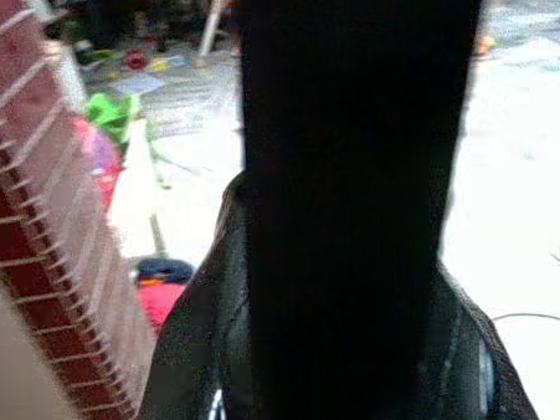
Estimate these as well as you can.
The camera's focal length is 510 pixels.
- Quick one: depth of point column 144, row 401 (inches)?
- The camera is 2.5 inches from point column 144, row 401.
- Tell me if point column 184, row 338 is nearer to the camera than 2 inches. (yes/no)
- No.
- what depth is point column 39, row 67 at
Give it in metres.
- 0.524 metres or so.
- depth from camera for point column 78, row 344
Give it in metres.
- Roughly 0.575 metres.
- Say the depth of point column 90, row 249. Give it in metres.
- Somewhere near 0.593 metres.
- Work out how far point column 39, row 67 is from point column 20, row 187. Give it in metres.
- 0.148 metres
